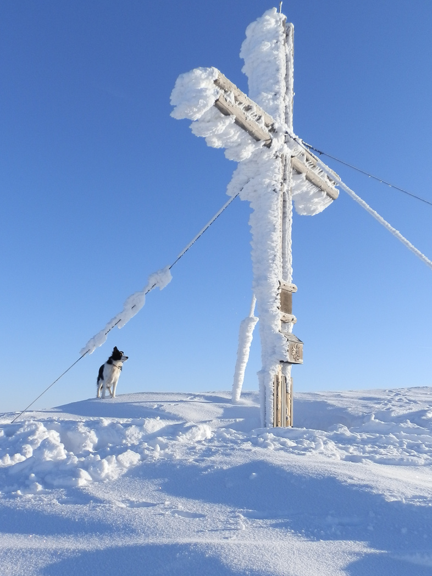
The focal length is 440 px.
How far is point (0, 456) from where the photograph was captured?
12.3 feet

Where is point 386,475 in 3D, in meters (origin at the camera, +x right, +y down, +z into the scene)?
(1.23, 1.35, 3.15)

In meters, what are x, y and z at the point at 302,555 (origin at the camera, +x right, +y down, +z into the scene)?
(0.39, 1.22, 1.99)

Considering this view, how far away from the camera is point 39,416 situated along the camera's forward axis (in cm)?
719

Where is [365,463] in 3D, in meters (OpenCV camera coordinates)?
(1.28, 1.50, 3.73)

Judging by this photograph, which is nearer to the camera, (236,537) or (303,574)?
(303,574)

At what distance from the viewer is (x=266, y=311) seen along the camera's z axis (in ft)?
22.0

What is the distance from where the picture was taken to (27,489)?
3.01 meters

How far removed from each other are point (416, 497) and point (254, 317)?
6.07 m

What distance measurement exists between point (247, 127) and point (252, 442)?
4.74 meters

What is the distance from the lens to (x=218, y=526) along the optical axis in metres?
2.37

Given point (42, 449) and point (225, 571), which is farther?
point (42, 449)

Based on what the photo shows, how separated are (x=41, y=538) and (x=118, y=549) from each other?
493 millimetres

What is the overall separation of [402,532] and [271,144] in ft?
20.1

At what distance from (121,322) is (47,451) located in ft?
10.6

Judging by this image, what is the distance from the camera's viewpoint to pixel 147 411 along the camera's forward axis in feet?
25.8

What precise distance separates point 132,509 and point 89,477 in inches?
27.2

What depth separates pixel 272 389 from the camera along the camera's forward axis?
650 centimetres

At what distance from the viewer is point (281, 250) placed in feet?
23.2

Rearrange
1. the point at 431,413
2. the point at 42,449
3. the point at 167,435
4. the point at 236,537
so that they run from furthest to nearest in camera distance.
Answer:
the point at 431,413, the point at 167,435, the point at 42,449, the point at 236,537

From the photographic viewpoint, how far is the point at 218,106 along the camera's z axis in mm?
6302

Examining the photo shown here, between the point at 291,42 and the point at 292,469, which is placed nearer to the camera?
the point at 292,469

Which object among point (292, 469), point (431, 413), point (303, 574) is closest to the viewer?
point (303, 574)
